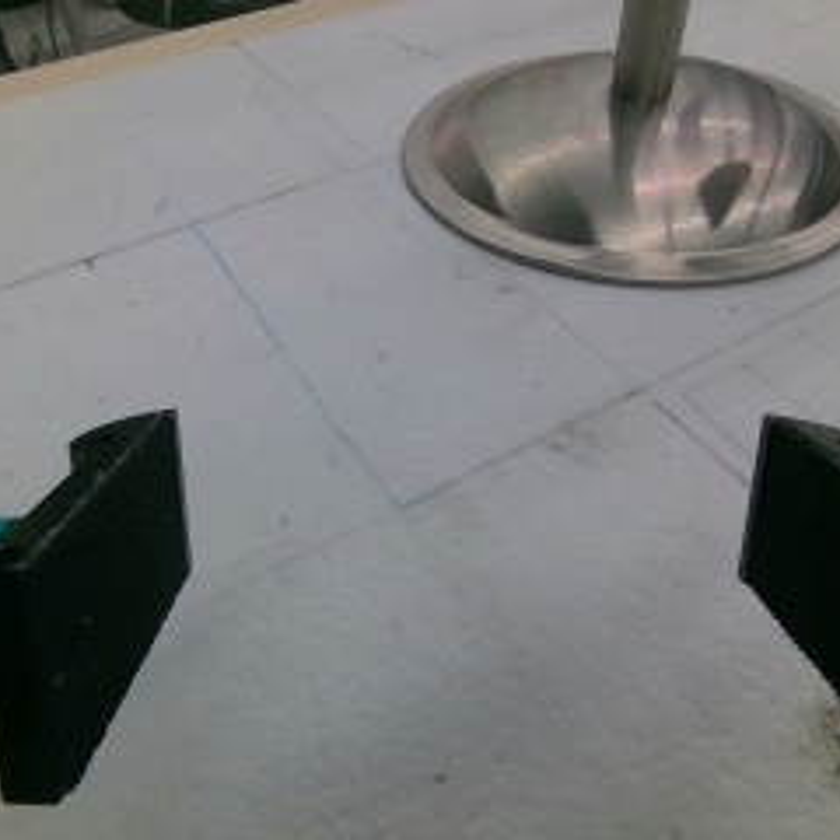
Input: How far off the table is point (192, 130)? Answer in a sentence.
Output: Measured up from the table, point (192, 130) is at 0.0cm.
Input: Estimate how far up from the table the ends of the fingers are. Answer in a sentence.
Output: The fingertips are 4.2cm off the table.
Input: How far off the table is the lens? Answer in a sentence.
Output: The lens's height over the table is 13.0cm.
